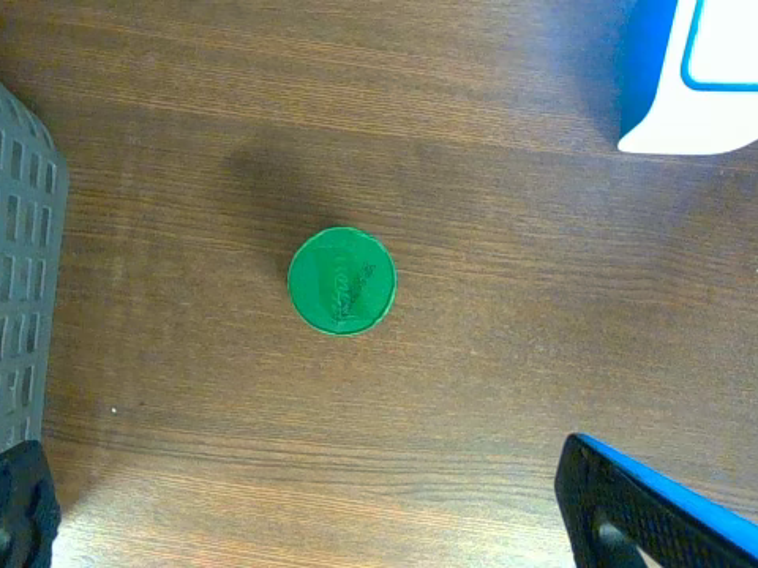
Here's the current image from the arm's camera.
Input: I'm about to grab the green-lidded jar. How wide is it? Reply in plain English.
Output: 6.6 centimeters or so.
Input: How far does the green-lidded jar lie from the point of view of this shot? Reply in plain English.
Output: Roughly 31.1 centimeters.
